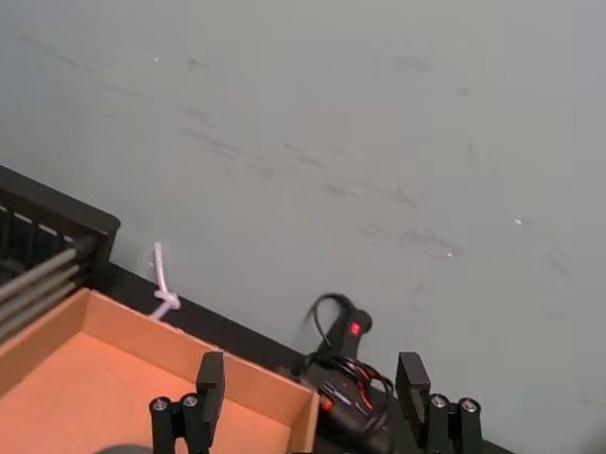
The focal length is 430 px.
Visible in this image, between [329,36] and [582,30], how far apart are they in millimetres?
188

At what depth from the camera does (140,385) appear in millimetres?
314

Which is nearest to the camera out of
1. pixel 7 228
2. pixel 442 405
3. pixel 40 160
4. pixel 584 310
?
pixel 442 405

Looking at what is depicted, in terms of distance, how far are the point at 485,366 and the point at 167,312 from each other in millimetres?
308

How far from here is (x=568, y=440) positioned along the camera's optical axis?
419 mm

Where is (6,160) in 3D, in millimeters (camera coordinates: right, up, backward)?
(-308, 69, -439)

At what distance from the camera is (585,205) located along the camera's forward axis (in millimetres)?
356

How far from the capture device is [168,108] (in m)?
0.391

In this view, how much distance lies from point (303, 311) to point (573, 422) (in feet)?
0.930

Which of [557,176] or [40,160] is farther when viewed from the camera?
[40,160]

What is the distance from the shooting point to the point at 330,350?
0.384 m

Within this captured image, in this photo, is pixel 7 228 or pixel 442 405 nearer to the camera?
pixel 442 405

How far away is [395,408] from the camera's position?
1.338 ft

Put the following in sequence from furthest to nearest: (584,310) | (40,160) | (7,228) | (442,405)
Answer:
(40,160), (584,310), (7,228), (442,405)

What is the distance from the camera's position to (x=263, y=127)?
38.1 centimetres

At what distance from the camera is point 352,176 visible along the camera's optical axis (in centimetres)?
38.0

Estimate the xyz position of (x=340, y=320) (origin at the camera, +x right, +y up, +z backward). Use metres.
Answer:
(0.036, -0.090, -0.413)

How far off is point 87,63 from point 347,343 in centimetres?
34.5

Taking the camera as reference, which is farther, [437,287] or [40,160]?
[40,160]

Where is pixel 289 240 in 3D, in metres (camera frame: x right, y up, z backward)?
(-0.012, -0.013, -0.407)

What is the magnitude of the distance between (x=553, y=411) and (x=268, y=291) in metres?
0.300

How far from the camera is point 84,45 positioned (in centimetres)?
38.8

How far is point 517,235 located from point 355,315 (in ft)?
0.514
